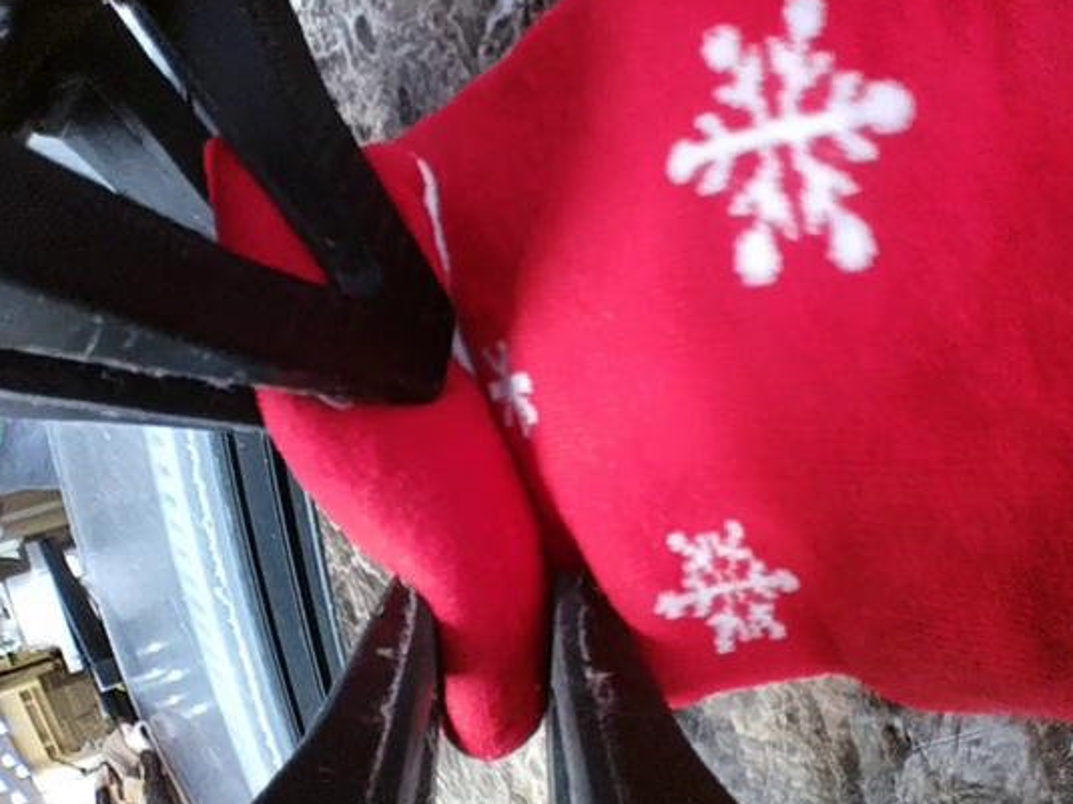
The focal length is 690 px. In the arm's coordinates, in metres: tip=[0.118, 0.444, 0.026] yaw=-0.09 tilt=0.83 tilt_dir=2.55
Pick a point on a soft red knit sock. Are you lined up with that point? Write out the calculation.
Soft red knit sock: at (789, 213)
Going straight down, the gripper lands at: (500, 609)
Gap right in the image ≈ 0.028 m
Gap up in the image ≈ 0.048 m
Image right, in the arm's axes = (cos(yaw), sin(yaw)) = (cos(-0.09), sin(-0.09)) = (0.996, -0.090)
Image up, in the arm's axes = (-sin(yaw), cos(yaw)) = (0.090, 0.996)
Move = gap right × image right + gap up × image up = 0.028 × (0.996, -0.090) + 0.048 × (0.090, 0.996) = (0.032, 0.045) m
Target = tip + move = (0.118, 0.444) + (0.032, 0.045) = (0.150, 0.489) m
Length of the move = √(0.032² + 0.045²) = 0.055 m
Lined up (within 0.02 m)? 0.055 ≥ 0.02, so no
